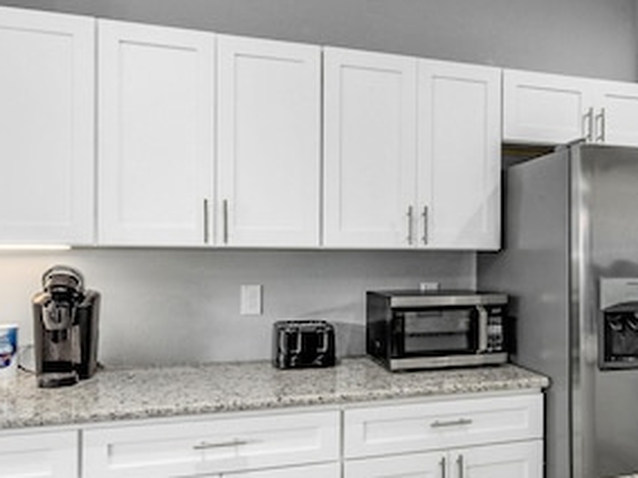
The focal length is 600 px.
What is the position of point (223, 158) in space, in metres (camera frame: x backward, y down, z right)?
(-2.32, -0.30, -0.35)

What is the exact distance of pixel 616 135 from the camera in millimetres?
2730

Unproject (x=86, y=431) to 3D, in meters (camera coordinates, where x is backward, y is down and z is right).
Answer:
(-1.90, 0.59, -0.69)

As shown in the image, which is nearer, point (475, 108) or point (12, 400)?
point (12, 400)

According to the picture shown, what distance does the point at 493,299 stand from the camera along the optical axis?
95.9 inches

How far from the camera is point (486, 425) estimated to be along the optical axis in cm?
221

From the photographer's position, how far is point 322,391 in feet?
6.90

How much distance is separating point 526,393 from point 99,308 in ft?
5.56

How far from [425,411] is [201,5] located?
6.34ft

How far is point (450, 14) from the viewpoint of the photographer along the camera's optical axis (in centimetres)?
294

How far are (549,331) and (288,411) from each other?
1034mm

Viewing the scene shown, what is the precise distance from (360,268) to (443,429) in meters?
0.86

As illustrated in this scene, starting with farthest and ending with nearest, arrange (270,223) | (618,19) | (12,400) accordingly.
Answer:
(618,19), (270,223), (12,400)

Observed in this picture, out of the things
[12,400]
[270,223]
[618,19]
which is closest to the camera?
[12,400]

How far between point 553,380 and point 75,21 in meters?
2.18

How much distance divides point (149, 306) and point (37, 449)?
0.77 meters

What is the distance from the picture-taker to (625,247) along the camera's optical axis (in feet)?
6.89

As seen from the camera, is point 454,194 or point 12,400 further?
point 454,194

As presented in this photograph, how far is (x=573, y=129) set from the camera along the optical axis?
2670 mm

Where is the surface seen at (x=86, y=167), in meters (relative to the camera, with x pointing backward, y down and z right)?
(-2.21, -0.25, -0.80)

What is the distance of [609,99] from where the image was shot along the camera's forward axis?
107 inches

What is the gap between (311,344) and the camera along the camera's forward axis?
8.19 ft

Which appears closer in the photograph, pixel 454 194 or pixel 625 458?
pixel 625 458
